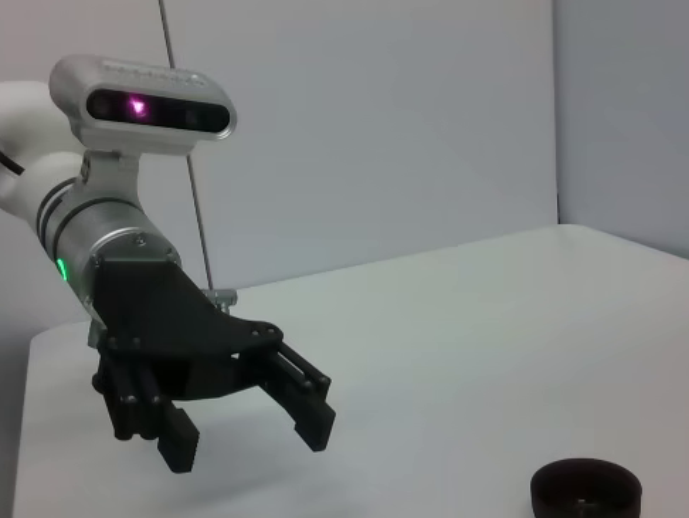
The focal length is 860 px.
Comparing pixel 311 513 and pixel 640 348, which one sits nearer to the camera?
pixel 311 513

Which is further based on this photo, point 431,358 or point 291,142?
point 291,142

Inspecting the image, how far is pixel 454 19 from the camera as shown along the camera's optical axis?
2.867 feet

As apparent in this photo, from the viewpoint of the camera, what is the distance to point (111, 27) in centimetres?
77.4

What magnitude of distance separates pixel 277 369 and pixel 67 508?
16.8 cm

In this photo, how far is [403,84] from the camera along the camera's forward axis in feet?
2.87

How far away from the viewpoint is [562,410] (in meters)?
0.55

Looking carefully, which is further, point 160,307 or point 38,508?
point 38,508

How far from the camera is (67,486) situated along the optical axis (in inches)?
20.73

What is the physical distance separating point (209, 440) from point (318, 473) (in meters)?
0.09

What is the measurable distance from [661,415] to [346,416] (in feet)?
0.65

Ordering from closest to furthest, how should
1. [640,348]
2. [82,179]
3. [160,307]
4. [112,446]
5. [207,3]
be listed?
[160,307]
[82,179]
[112,446]
[640,348]
[207,3]

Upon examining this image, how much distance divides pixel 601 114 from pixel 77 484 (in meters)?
0.62

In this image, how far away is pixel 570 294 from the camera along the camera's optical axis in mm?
759

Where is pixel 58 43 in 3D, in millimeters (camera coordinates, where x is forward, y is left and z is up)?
(763, 252, 190)

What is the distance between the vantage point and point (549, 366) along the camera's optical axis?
61.9 centimetres

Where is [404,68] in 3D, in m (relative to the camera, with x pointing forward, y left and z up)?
(0.871, -0.061, 0.192)

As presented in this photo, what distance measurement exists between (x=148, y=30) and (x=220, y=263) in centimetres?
23.3

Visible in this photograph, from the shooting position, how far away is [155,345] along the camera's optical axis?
0.41 m

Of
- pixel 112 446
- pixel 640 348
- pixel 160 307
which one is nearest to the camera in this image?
pixel 160 307

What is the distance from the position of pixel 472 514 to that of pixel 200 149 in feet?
1.61

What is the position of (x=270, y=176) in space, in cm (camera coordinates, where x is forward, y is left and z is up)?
(85.8, 7.5, 8.2)

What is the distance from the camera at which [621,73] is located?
0.84 meters
